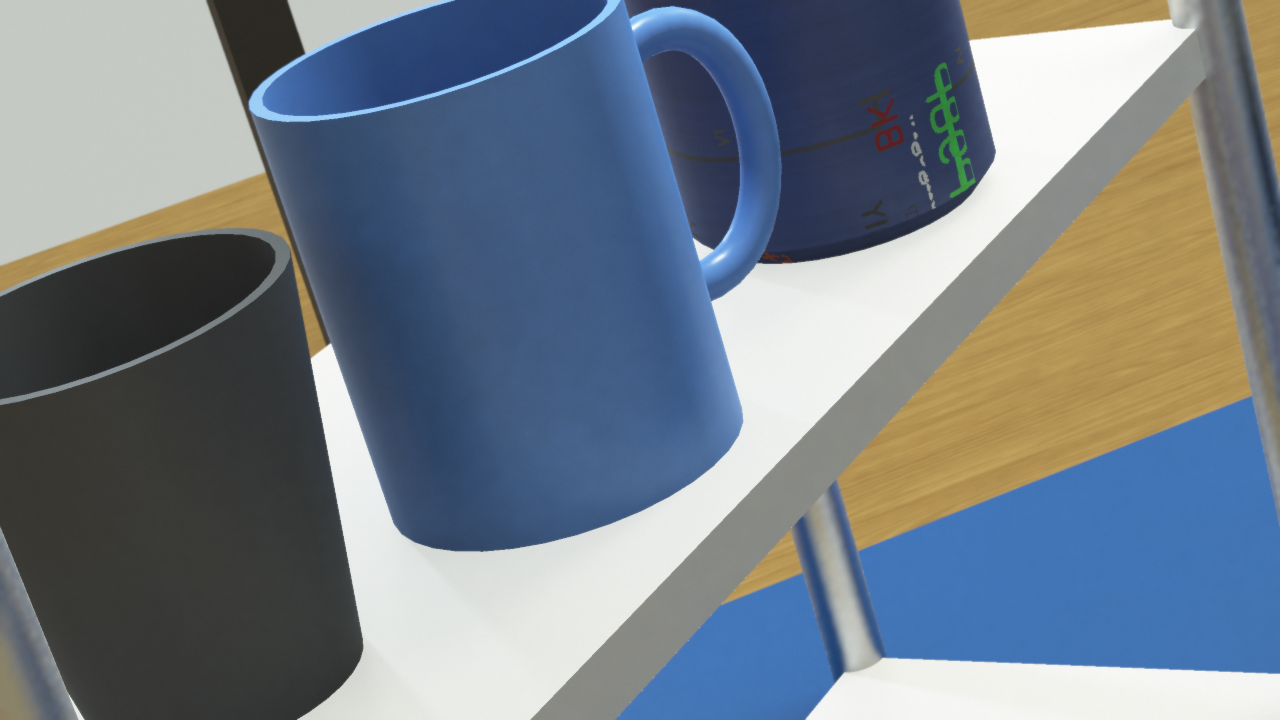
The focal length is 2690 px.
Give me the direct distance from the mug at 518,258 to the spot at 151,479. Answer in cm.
about 9.6 centimetres
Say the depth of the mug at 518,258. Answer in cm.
about 55.8 centimetres
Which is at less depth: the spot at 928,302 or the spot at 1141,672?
the spot at 928,302
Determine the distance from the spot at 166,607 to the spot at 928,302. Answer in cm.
about 21.6 centimetres
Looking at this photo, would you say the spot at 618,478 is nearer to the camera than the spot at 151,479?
no
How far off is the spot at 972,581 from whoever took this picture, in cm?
about 103.7 centimetres
